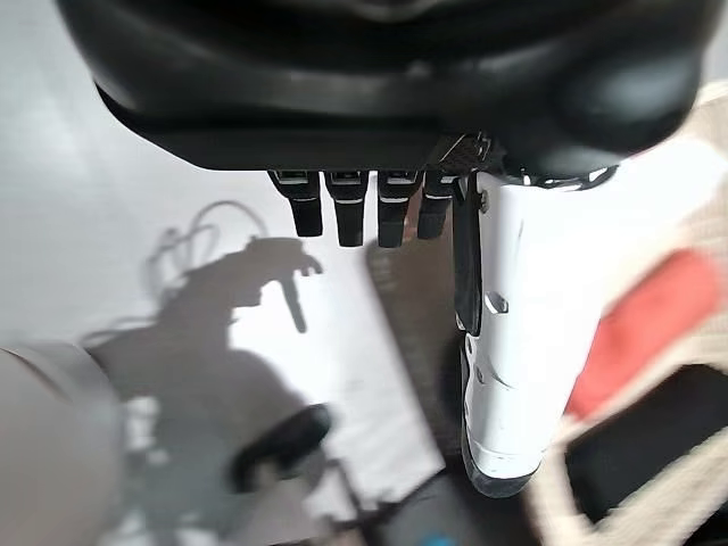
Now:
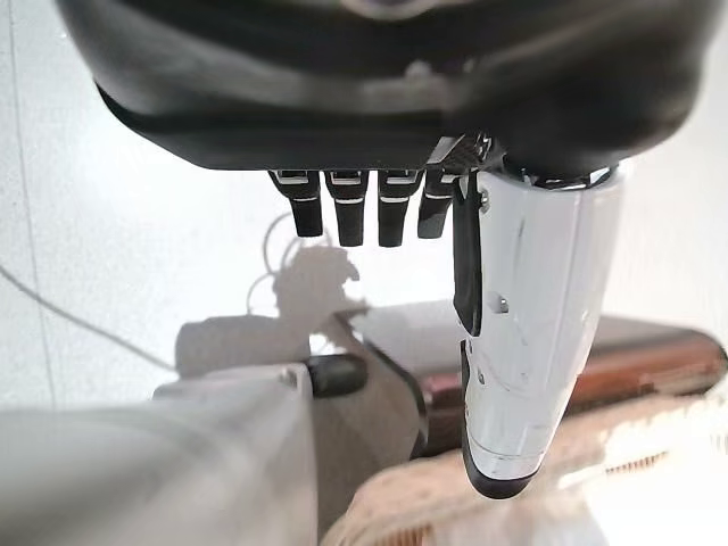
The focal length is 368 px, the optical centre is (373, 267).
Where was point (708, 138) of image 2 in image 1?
out of view
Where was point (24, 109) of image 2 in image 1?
out of view
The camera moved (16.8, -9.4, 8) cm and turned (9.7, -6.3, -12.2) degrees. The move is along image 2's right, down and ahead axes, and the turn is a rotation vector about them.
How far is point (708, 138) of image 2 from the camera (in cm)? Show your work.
Match in image 1: out of view, so can't triangulate
Depth ≈ 50.3 cm
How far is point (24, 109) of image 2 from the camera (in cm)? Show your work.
Match in image 1: out of view, so can't triangulate
Depth ≈ 35.4 cm
